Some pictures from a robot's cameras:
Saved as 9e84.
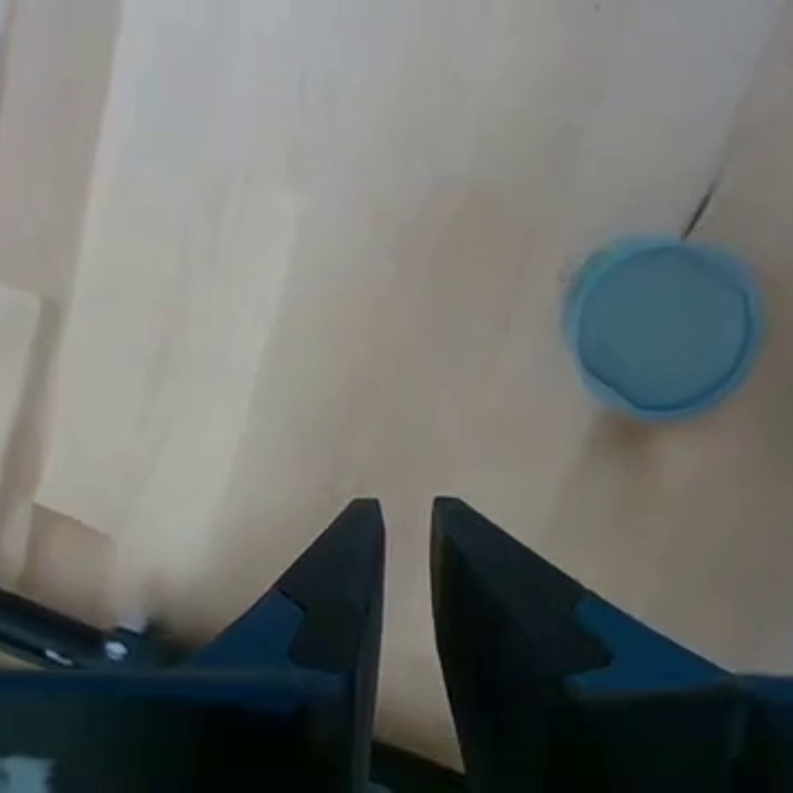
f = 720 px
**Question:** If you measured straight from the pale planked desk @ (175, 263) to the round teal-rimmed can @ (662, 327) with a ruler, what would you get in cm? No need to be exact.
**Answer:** 20 centimetres

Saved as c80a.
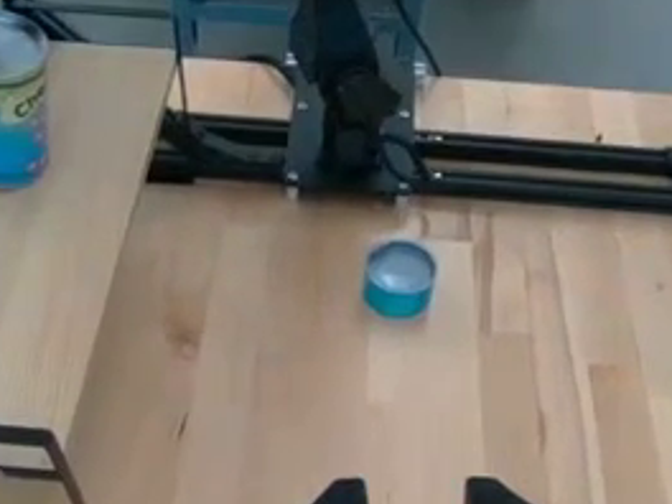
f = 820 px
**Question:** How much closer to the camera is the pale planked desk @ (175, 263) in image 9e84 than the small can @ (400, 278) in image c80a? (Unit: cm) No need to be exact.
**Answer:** 40 centimetres

